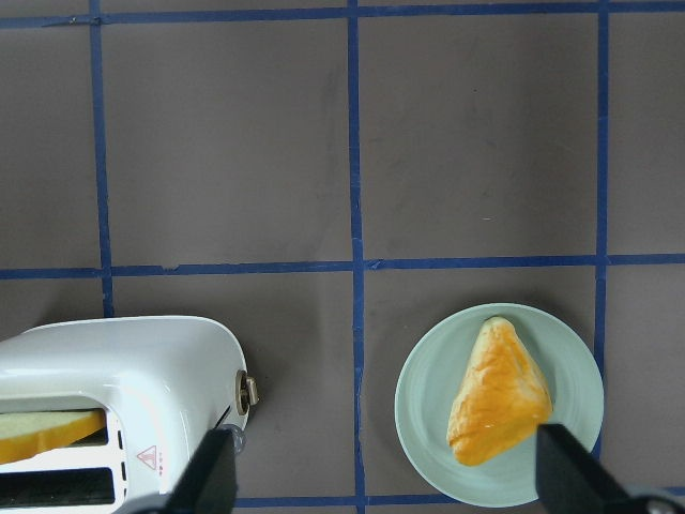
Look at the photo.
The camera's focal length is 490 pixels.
**Question:** What distance separates the small knob seen at [246, 392] from the camera?
**Answer:** I'd say 44.7 centimeters.

**Question:** Looking at the gripper, is the small knob seen at [246, 392] off to its left or its right?
**Answer:** For the small knob seen at [246, 392], it's left.

**Question:** how far forward along the gripper's pointing direction is the toaster seen at [118, 375] relative to the finger tips
**Answer:** About 16.9 centimeters, forward only.

